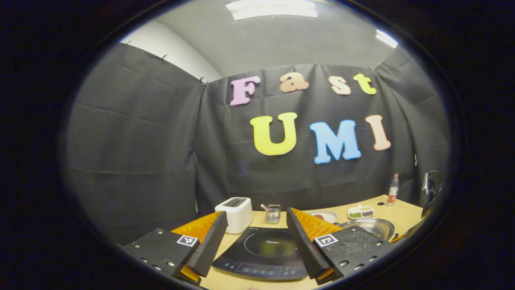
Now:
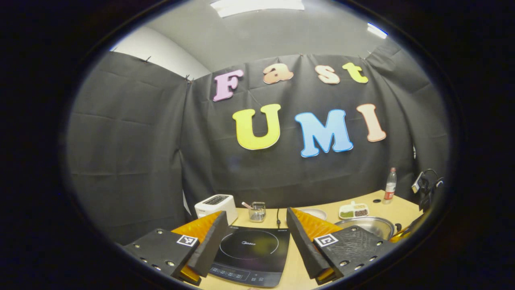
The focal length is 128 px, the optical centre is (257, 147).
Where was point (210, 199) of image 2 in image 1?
[228, 202]
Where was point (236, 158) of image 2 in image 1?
[252, 162]
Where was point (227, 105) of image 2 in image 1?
[244, 110]
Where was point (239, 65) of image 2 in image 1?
[256, 71]
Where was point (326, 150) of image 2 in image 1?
[337, 158]
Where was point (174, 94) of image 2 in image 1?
[188, 95]
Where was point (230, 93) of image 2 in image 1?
[247, 99]
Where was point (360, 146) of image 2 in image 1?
[367, 154]
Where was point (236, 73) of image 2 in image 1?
[253, 79]
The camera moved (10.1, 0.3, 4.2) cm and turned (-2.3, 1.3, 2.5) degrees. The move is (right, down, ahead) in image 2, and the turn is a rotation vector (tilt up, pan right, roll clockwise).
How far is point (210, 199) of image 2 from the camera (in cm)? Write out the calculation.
Same point in image 1: (228, 202)
Lens distortion: too large to triangulate
Depth by eye ≈ 61.3 cm
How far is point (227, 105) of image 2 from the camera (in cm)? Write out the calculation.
Same point in image 1: (244, 110)
Lens distortion: too large to triangulate
Depth by eye ≈ 100.2 cm
